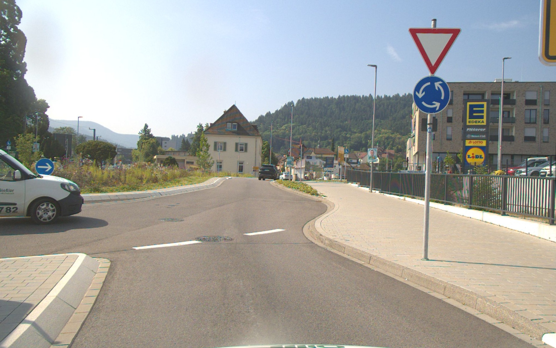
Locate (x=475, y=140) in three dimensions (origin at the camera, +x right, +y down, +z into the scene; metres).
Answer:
(20.13, -3.04, 48.78)

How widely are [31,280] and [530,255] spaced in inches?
299

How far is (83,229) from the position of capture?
10.5 m

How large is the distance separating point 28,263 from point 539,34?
716cm

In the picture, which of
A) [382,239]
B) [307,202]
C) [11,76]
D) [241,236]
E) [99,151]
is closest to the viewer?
[382,239]

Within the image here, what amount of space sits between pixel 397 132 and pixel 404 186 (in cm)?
1699

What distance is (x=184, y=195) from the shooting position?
19891 millimetres

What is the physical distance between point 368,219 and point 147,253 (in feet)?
23.0

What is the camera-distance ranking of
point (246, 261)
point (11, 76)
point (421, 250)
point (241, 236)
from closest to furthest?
point (246, 261), point (421, 250), point (241, 236), point (11, 76)

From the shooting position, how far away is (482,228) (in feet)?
37.2

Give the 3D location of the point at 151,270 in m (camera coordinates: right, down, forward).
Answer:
(-1.84, 1.33, 6.58)

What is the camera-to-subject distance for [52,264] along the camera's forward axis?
635cm

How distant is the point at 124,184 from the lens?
72.7ft

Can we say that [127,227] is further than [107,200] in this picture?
No

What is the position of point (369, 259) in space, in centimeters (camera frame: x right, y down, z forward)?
(146, 142, 789)

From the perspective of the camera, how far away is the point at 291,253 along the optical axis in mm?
8390

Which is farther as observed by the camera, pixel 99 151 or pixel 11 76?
pixel 11 76

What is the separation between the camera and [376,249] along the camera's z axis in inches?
327

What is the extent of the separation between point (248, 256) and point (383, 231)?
3.99m

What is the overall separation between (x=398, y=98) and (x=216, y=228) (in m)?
5.62

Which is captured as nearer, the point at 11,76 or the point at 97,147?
the point at 97,147

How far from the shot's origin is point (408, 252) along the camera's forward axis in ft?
26.3

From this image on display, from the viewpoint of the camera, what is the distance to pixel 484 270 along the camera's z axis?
21.6 ft
